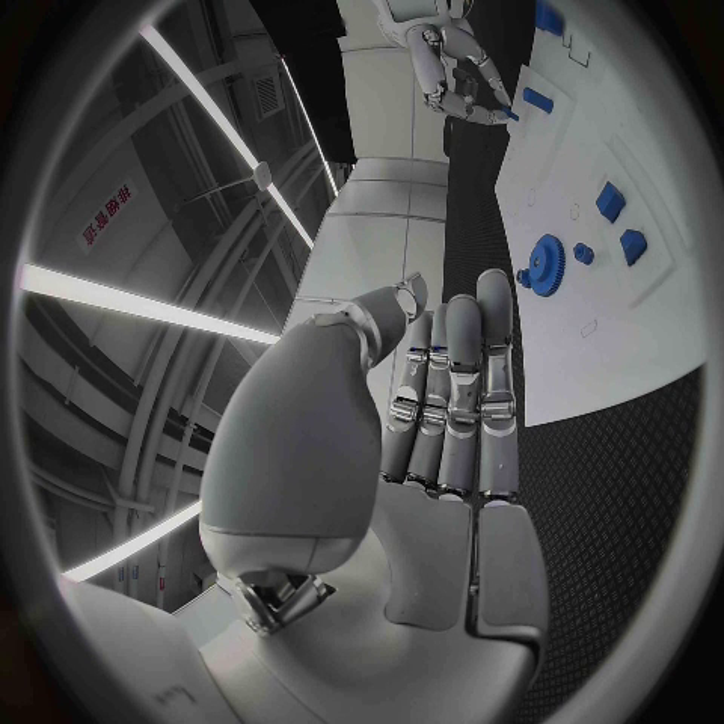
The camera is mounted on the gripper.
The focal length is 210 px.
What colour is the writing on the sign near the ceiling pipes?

Red

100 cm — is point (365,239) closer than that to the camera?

Nope.

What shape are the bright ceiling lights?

Long, straight strips

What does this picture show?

A wide-angle view along a grey robotic hand beside a white table holding several small parts, with another robotic hand at the far end and a ceiling with pipes and strip lights to the left.

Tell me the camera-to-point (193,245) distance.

180 cm.

